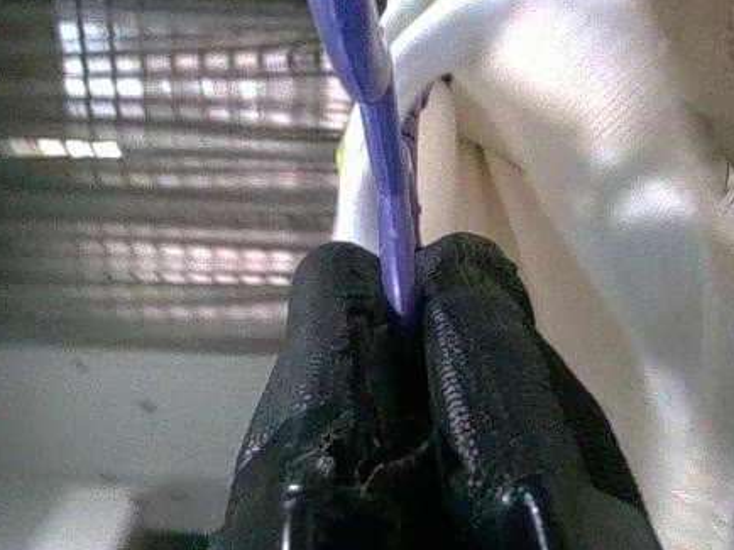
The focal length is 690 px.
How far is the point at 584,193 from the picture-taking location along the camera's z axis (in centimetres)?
13.4

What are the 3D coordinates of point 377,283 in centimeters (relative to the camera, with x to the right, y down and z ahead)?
(0.2, 0.1, 8.3)

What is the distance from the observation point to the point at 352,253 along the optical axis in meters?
0.088

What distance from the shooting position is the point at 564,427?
0.208ft

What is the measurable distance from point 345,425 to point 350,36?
1.45 inches

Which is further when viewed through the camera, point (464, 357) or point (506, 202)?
point (506, 202)

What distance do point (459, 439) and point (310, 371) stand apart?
0.61 inches

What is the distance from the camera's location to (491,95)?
5.73 inches

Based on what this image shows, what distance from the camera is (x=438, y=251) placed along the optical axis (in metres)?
0.085

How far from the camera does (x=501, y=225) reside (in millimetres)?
143

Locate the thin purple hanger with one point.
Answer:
(340, 11)

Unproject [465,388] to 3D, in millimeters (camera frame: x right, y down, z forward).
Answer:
(9, 11, 66)

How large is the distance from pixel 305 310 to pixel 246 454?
0.019 meters

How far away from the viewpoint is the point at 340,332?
0.072 m

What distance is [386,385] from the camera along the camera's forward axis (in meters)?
0.072
